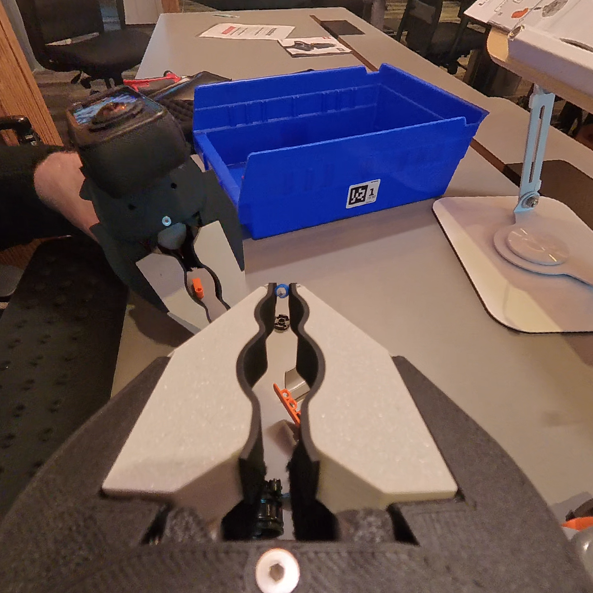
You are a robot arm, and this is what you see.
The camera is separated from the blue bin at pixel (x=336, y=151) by 37.4 centimeters.
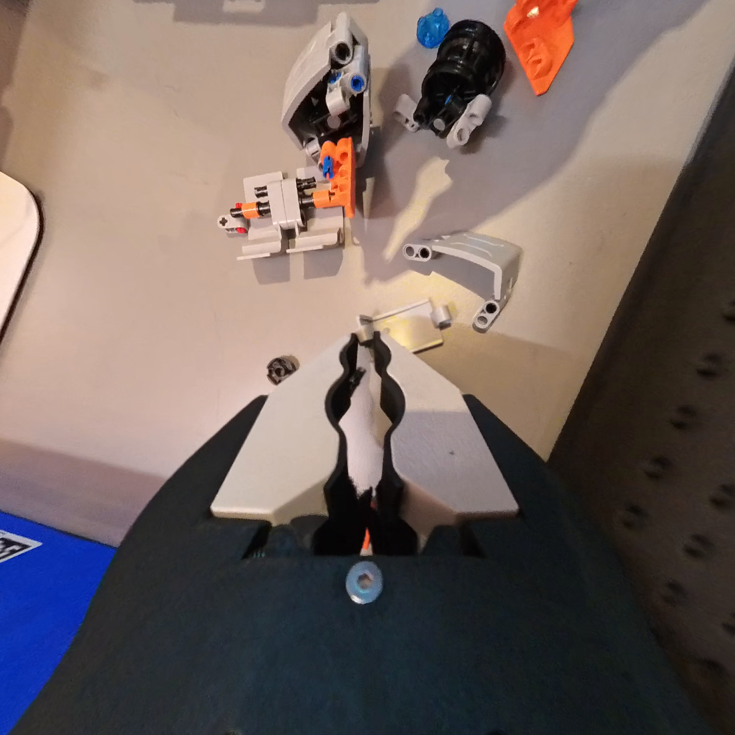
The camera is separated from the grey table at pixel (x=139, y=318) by 19.2 centimeters.
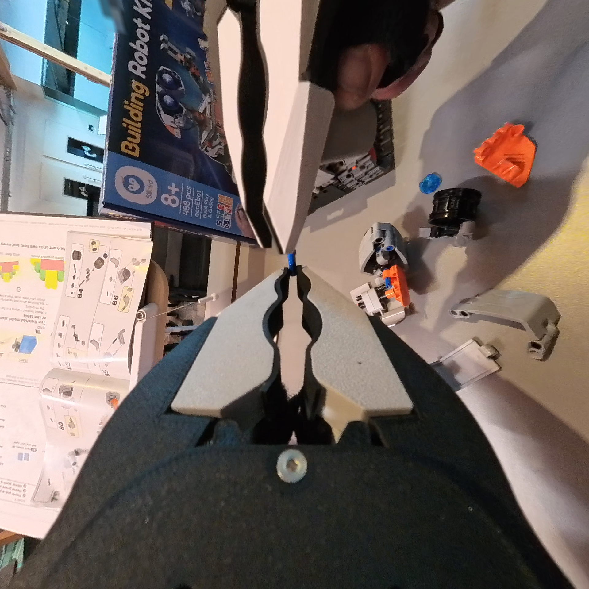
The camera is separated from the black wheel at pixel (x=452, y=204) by 17.3 centimeters.
